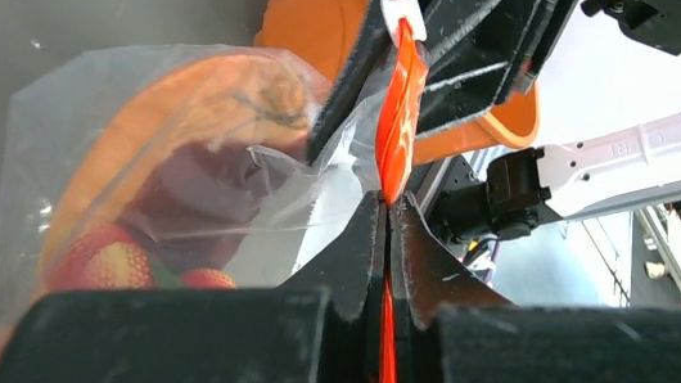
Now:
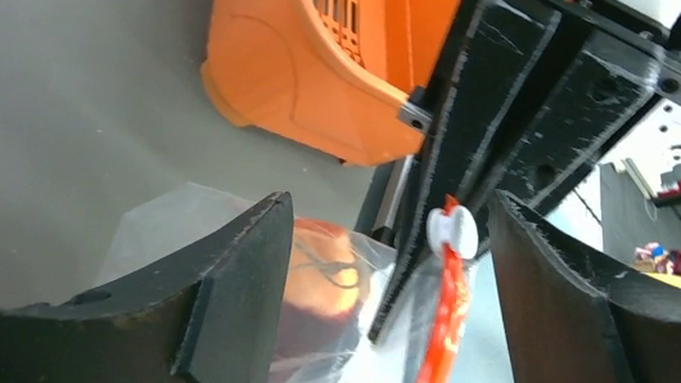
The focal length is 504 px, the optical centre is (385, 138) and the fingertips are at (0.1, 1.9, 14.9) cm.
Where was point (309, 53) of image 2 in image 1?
[358, 10]
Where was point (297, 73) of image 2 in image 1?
[345, 33]
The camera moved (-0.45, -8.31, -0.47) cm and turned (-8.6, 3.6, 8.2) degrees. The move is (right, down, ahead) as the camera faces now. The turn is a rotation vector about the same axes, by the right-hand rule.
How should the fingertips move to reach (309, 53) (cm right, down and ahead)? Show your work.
Match in image 1: (358, 10)
Lens distortion: small
Corrected for the turn = (358, 10) rotated by (8.6, -3.6, -8.2) degrees = (299, -67)
Shift in y = -67 - 53 = -120 px
Pixels from centre = -67 - 138 = -205 px
Depth = (focal length * move down - pixels from centre * move ahead) / shift = (504 * (-8.31) - (-205) * (-0.47)) / (-120) = (-4188.24 - 96.35) / (-120) = -4284.59 / (-120) = 35.7 cm
Right of the camera = (x - centre x) * depth / focal length = (309 - 385) * 35.7 / 504 = -5.4 cm
Down from the camera = (y - centre y) * depth / focal length = (53 - 138) * 35.7 / 504 = -6.0 cm
From the fingertips = (right, down, depth) - fingertips = (-5.4, -6.0, 35.7) - (0.1, 1.9, 14.9) = (-5.5, -7.9, 20.8) cm
Between the fingers? no
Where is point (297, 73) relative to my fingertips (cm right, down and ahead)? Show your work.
Match in image 1: (345, 33)
Lens distortion: small
Corrected for the turn = (345, 33) rotated by (8.6, -3.6, -8.2) degrees = (290, -40)
Shift in y = -40 - 73 = -113 px
Pixels from centre = -40 - 138 = -178 px
Depth = (focal length * move down - pixels from centre * move ahead) / shift = (504 * (-8.31) - (-178) * (-0.47)) / (-113) = (-4188.24 - 83.66) / (-113) = -4271.9 / (-113) = 37.8 cm
Right of the camera = (x - centre x) * depth / focal length = (297 - 385) * 37.8 / 504 = -6.6 cm
Down from the camera = (y - centre y) * depth / focal length = (73 - 138) * 37.8 / 504 = -4.9 cm
From the fingertips = (right, down, depth) - fingertips = (-6.6, -4.9, 37.8) - (0.1, 1.9, 14.9) = (-6.7, -6.8, 22.9) cm
Between the fingers? no
